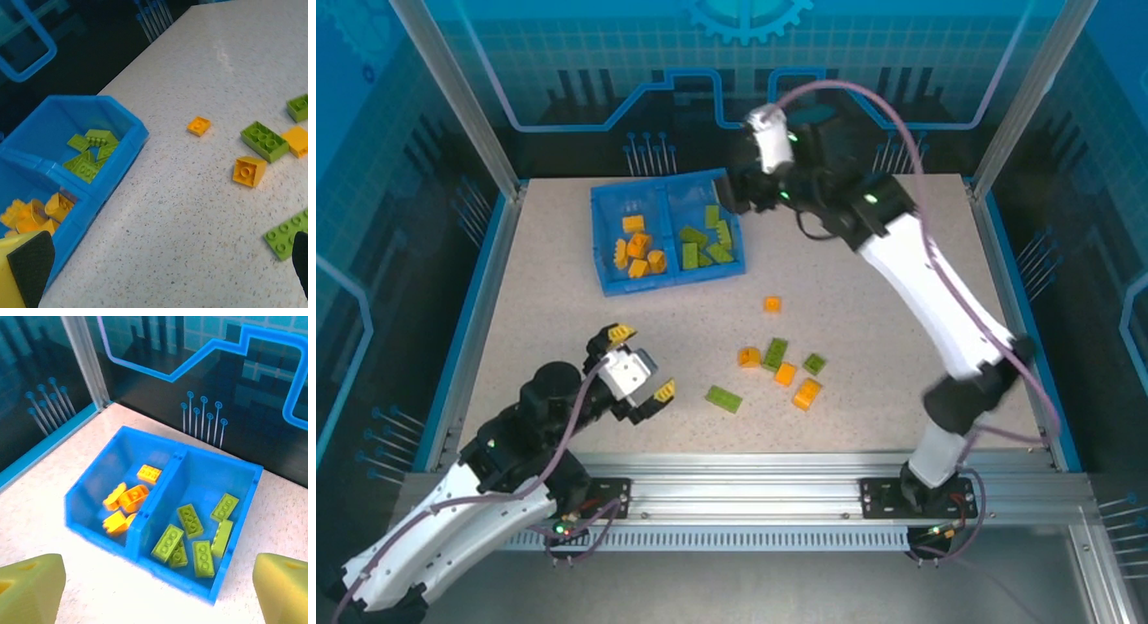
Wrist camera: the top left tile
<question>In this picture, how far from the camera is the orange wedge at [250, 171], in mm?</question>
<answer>319 millimeters</answer>
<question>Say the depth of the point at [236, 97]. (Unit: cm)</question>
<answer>45.3 centimeters</answer>
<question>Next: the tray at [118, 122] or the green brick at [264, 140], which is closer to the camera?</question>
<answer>the green brick</answer>
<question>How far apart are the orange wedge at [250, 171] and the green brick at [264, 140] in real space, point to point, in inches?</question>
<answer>2.1 inches</answer>
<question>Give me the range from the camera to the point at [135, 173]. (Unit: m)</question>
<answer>0.443 meters</answer>
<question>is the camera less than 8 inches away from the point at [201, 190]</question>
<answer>no</answer>
